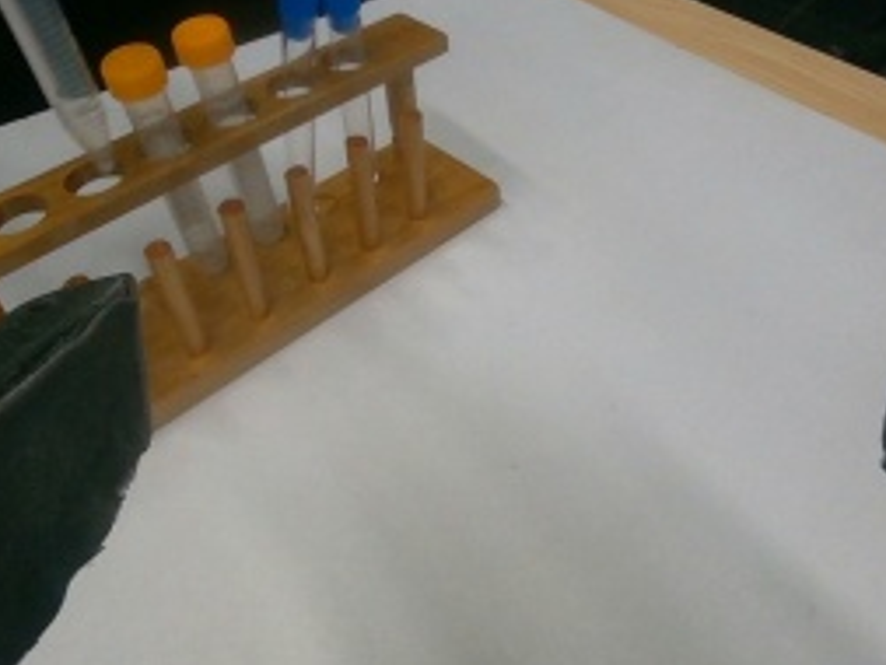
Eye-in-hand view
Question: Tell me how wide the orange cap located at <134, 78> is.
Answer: Roughly 2.1 cm.

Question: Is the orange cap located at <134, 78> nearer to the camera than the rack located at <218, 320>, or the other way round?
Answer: The orange cap.

